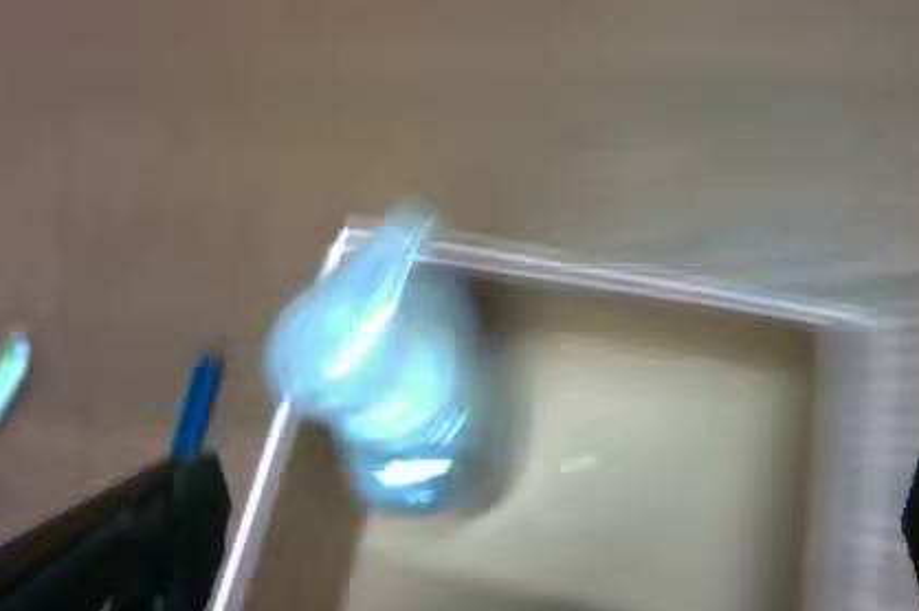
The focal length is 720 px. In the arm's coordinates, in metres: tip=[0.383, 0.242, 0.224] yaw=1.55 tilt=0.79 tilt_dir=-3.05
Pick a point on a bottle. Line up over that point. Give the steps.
Bottle: at (372, 363)
Going straight down, the gripper lands at: (612, 498)
Gap right in the image ~ -0.054 m
Gap up in the image ~ 0.030 m
Image right, in the arm's axes = (cos(yaw), sin(yaw)) = (cos(1.55), sin(1.55)) = (0.021, 1.000)
Image up, in the arm's axes = (-sin(yaw), cos(yaw)) = (-1.000, 0.021)
Move = gap right * image right + gap up * image up = -0.054 * (0.021, 1.000) + 0.030 * (-1.000, 0.021) = (-0.031, -0.053) m
Goal = tip + move = (0.383, 0.242) + (-0.031, -0.053) = (0.352, 0.189) m
Length of the move = sqrt((-0.031)**2 + (-0.053)**2) = 0.061 m
Lined up already (within 0.02 m)? 0.061 >= 0.02, so no
